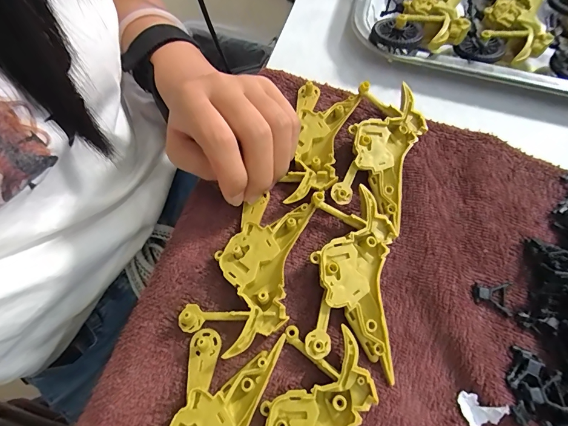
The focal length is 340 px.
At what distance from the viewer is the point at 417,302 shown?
196mm

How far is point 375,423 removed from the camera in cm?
17.1

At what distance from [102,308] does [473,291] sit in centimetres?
31.5

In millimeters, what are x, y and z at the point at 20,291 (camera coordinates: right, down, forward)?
(-151, 45, 196)

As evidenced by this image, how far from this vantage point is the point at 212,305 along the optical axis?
0.640ft

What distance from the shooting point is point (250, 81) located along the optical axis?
0.21m

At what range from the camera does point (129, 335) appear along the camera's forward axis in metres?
0.19

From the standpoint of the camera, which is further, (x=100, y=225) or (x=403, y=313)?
(x=100, y=225)

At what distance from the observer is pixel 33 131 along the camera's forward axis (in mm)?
189

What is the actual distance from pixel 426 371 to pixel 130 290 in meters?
0.27

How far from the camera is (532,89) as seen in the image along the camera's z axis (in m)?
0.25

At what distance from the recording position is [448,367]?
0.595 ft

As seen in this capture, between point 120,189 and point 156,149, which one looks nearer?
point 120,189

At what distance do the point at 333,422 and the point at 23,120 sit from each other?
0.22m

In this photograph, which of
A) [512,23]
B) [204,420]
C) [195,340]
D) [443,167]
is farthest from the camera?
[512,23]

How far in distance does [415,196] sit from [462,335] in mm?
86

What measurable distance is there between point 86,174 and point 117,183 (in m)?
0.03

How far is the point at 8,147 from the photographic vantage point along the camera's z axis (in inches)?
6.89

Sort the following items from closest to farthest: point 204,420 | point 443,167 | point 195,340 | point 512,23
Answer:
point 204,420 → point 195,340 → point 443,167 → point 512,23

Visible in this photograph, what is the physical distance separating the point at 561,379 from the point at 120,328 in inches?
13.38

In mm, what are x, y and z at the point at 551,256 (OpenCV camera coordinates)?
(156, 25, 199)

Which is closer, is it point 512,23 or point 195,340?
point 195,340

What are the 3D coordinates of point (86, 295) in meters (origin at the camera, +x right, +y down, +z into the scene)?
(-0.151, 0.063, 0.260)
